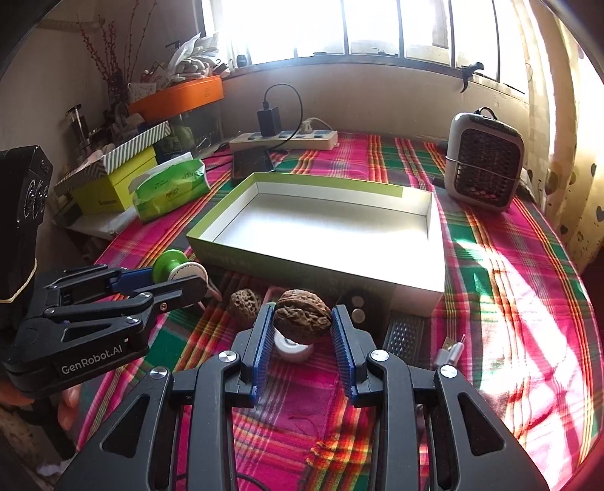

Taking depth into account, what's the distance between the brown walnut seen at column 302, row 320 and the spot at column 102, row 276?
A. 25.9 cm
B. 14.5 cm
B. 14.5 cm
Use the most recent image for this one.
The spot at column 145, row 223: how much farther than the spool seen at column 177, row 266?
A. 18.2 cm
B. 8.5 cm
A. 18.2 cm
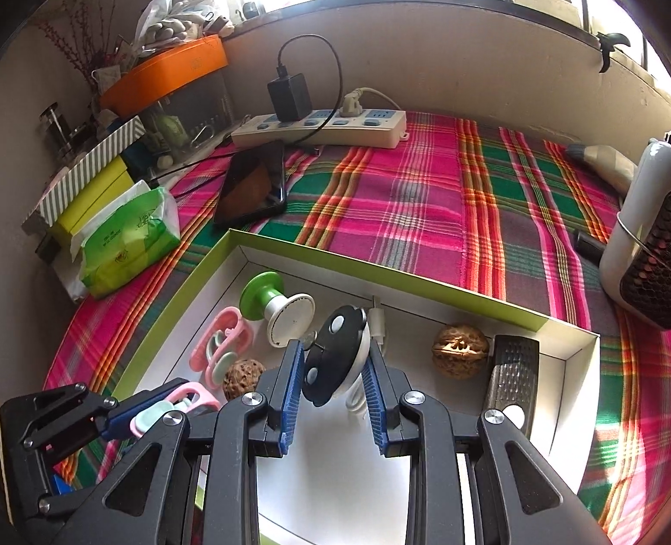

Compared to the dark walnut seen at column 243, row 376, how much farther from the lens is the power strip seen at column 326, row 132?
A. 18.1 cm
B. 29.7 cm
A. 18.1 cm
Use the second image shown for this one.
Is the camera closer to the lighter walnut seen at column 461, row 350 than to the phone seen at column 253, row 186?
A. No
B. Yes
B. Yes
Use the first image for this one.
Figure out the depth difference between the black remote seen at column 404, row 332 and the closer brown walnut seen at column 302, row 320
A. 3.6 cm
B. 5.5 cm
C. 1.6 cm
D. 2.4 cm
A. 3.6 cm
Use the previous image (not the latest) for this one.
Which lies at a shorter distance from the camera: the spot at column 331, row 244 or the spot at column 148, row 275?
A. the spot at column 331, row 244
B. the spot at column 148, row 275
B. the spot at column 148, row 275
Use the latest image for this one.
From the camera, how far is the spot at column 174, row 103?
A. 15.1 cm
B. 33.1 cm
B. 33.1 cm
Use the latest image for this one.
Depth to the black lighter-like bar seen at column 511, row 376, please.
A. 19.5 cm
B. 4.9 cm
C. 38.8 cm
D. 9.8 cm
D. 9.8 cm
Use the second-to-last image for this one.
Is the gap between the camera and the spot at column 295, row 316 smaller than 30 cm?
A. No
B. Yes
B. Yes
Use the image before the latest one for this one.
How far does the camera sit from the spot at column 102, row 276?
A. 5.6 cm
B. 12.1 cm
B. 12.1 cm
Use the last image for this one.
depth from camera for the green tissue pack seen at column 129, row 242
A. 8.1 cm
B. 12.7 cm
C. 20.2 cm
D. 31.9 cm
C. 20.2 cm
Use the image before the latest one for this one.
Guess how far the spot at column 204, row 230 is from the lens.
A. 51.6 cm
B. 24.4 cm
B. 24.4 cm
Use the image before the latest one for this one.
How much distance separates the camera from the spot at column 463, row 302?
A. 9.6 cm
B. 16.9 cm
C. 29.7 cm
B. 16.9 cm
